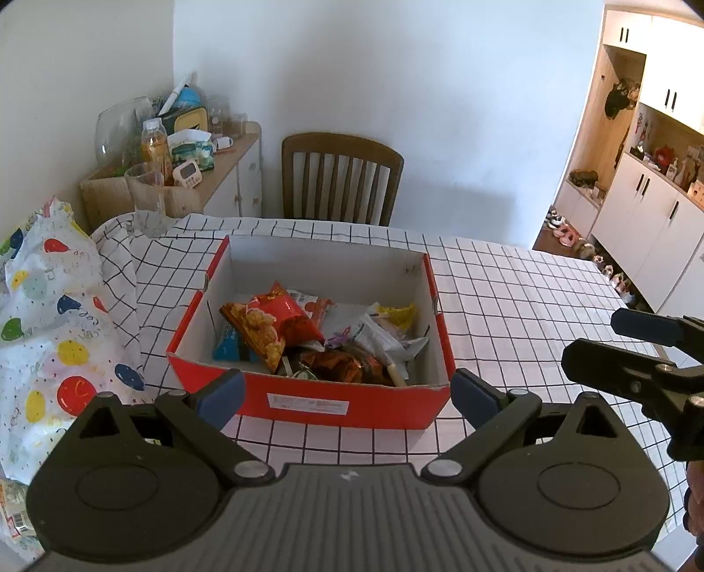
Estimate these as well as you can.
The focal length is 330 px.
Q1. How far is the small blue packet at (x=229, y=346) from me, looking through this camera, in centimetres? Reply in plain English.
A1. The camera is 37.6 centimeters from the small blue packet at (x=229, y=346).

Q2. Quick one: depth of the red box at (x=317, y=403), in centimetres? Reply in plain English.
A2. About 29.8 centimeters from the camera.

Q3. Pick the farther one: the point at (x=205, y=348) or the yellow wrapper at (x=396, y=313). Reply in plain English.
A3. I think the yellow wrapper at (x=396, y=313).

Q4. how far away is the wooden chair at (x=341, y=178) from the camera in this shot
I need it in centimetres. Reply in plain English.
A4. It's 115.9 centimeters away.

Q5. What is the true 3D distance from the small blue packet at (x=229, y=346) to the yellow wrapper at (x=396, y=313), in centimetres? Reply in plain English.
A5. roughly 21.3 centimeters

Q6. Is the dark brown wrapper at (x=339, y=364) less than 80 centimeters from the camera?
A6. Yes

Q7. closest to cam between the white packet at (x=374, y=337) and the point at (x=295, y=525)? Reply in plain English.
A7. That would be the point at (x=295, y=525).

